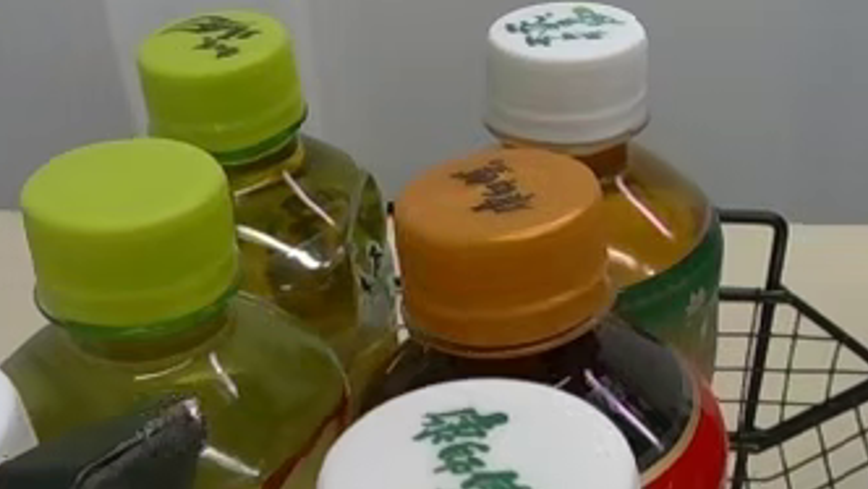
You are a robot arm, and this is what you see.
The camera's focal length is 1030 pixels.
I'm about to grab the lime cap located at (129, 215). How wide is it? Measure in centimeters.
3.0
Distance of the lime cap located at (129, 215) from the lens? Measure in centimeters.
14.7
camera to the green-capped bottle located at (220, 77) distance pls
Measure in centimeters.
19.7
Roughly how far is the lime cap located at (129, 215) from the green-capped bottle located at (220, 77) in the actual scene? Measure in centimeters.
6.0
